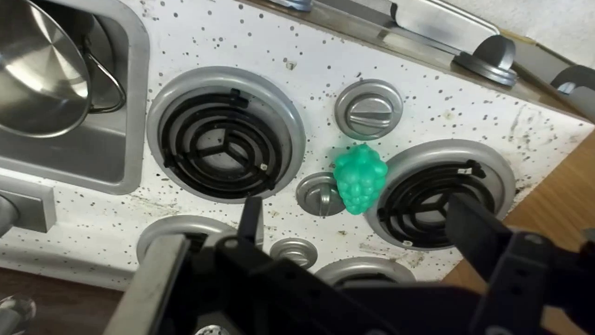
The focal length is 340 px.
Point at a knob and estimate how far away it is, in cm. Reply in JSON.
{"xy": [368, 107], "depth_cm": 26.3}
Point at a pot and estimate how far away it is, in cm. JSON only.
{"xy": [46, 106], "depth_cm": 29.5}
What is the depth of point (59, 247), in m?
0.39
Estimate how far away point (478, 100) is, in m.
0.27
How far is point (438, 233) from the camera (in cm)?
32.5
